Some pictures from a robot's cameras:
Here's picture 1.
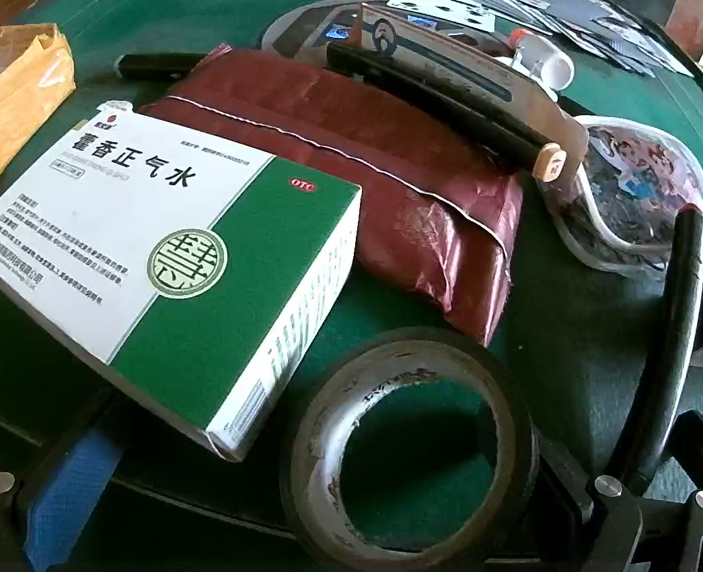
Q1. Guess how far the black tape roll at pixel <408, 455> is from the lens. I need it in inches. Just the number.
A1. 4.4

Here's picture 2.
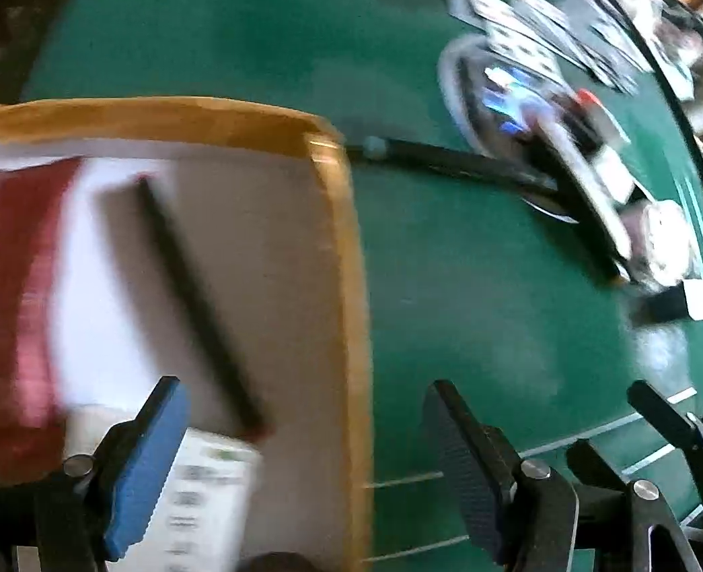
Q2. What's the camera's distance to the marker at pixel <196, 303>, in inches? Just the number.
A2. 7.5

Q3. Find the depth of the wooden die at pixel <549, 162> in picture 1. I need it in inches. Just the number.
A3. 4.9

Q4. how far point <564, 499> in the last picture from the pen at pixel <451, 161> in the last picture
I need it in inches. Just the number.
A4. 9.5

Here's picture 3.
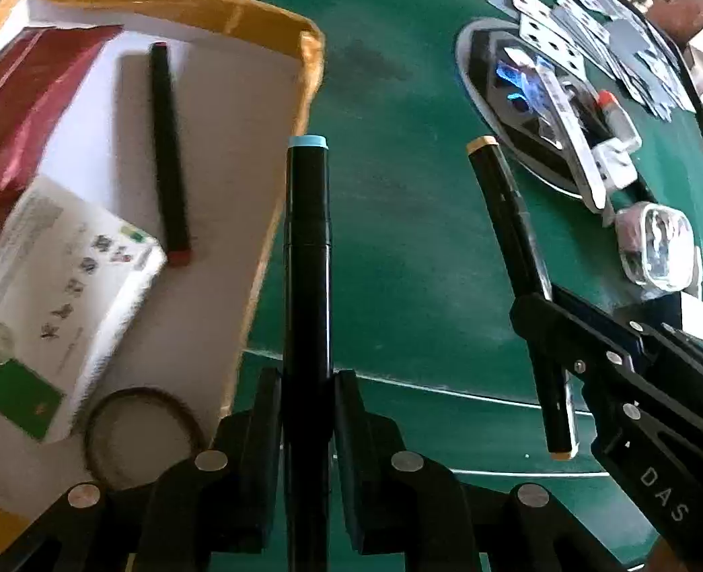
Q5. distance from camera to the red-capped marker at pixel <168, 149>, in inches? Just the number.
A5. 8.0

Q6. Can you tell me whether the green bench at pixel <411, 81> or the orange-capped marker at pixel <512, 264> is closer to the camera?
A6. orange-capped marker

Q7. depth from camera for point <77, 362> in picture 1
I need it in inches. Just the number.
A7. 4.5

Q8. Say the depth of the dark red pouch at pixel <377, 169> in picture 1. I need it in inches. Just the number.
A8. 5.2

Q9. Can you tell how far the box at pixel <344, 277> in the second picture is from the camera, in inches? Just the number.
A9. 7.4

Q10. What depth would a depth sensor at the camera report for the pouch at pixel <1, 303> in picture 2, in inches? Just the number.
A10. 5.6

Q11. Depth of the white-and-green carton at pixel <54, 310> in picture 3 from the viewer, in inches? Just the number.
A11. 5.4

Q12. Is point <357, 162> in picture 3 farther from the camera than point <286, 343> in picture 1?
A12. Yep.

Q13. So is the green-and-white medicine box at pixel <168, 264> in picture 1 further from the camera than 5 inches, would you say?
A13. Nope.

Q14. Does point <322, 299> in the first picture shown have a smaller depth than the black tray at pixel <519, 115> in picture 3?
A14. Yep.

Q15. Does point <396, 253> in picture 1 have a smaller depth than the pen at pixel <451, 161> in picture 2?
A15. Yep.

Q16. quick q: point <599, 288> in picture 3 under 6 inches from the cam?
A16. Nope.

